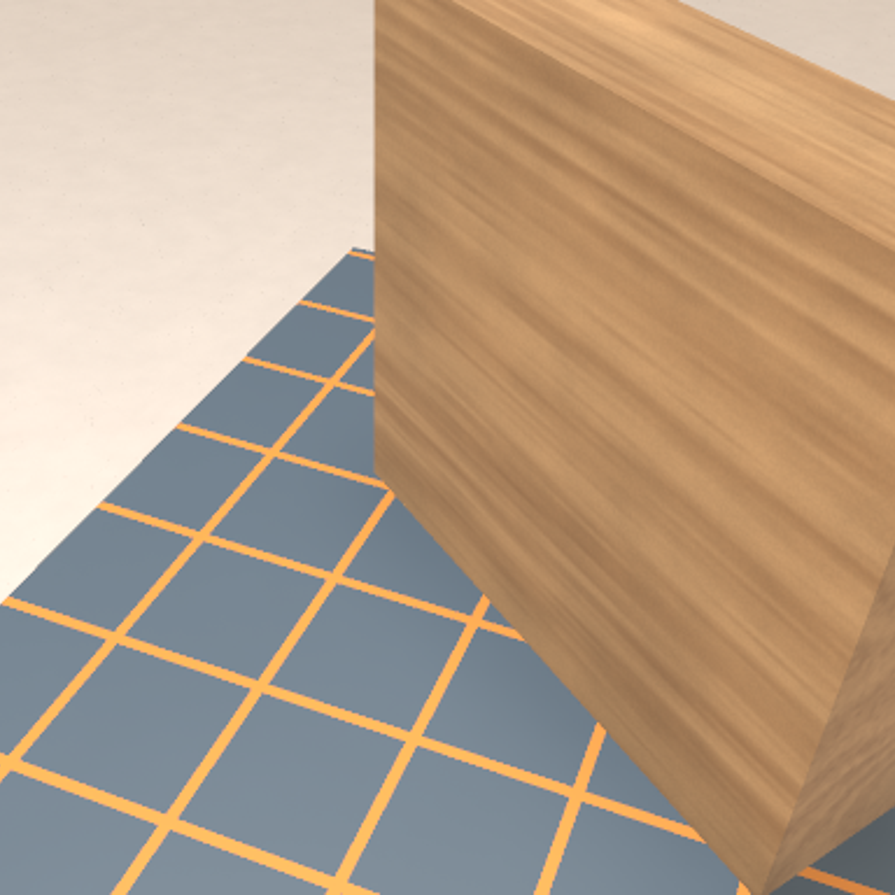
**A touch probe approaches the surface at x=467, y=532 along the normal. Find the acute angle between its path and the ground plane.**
about 0°

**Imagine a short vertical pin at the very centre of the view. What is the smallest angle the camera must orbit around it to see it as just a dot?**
about 51°

